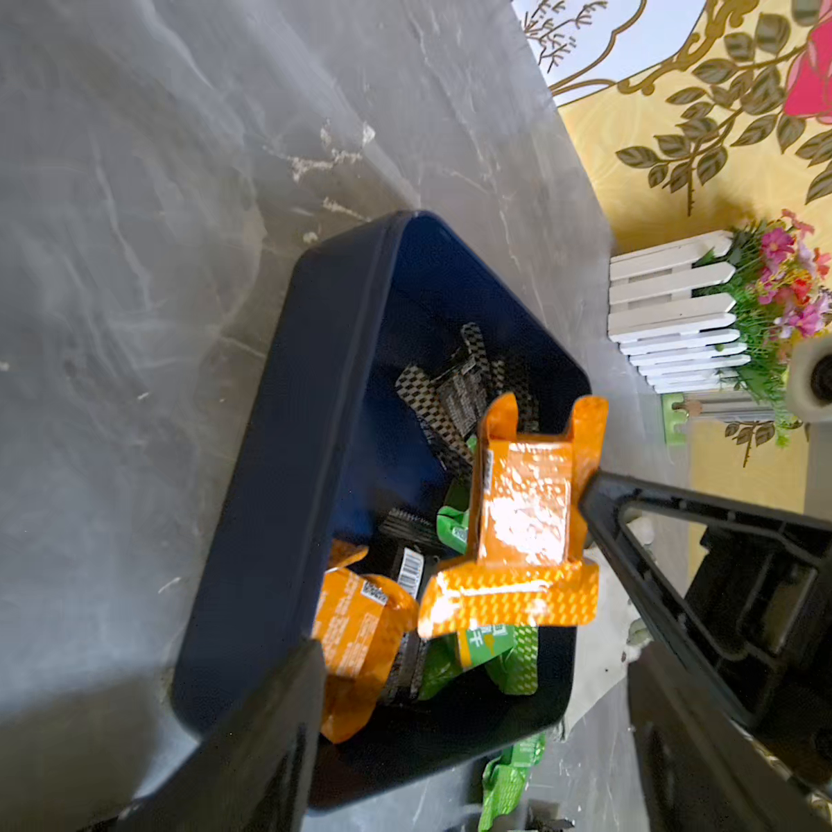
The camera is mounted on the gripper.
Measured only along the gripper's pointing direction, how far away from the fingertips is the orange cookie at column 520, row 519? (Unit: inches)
2.6 inches
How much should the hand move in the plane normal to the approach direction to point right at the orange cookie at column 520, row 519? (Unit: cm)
right by 1.9 centimetres and down by 2.0 centimetres
